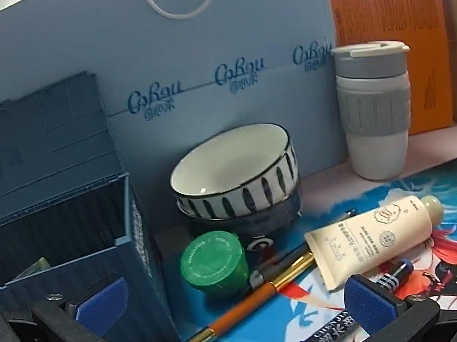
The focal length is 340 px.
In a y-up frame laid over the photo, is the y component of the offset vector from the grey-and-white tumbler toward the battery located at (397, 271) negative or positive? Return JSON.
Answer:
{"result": "negative"}
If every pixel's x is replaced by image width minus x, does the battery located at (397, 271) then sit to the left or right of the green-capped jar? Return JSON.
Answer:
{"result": "left"}
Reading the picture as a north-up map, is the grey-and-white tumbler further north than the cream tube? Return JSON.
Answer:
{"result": "yes"}
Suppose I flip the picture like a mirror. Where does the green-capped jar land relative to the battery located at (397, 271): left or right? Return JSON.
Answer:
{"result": "right"}
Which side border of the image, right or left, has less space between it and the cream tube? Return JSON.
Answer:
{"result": "right"}
